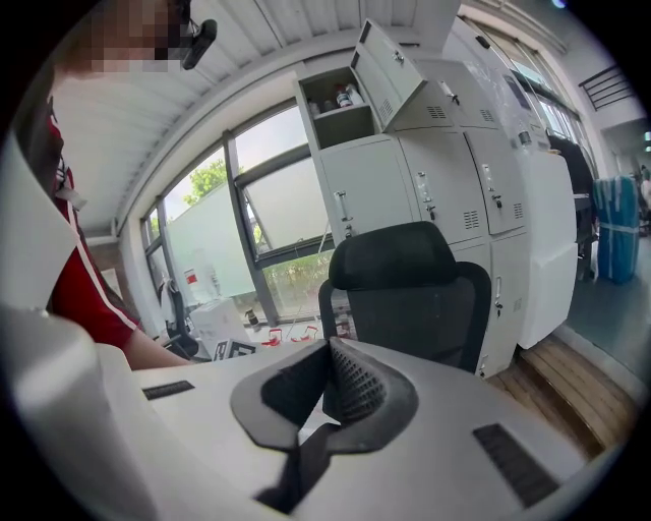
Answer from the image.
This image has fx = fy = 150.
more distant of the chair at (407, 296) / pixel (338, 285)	Pixel (338, 285).
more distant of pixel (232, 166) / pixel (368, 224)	Pixel (232, 166).
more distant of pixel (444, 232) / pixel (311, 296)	Pixel (311, 296).
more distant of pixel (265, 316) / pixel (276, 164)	Pixel (265, 316).
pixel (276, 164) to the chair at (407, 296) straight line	1494 millimetres.
